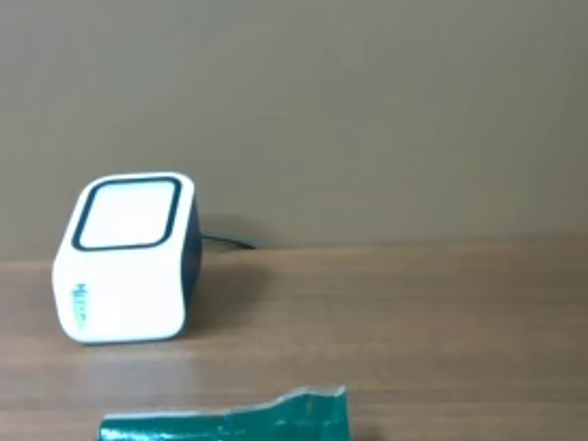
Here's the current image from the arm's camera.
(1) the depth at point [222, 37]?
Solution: I'd estimate 22.9 in.
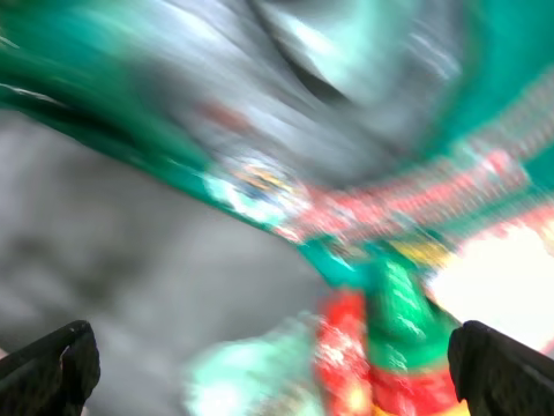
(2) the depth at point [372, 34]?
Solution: I'd estimate 3.0 in.
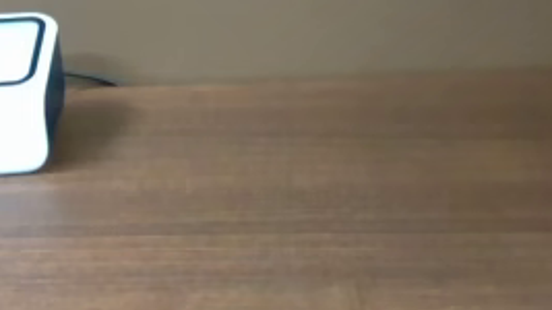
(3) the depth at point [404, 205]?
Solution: I'd estimate 17.7 in.
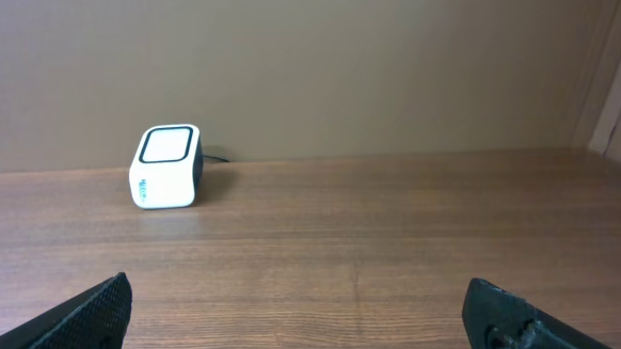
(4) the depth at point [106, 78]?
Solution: I'd estimate 21.9 in.
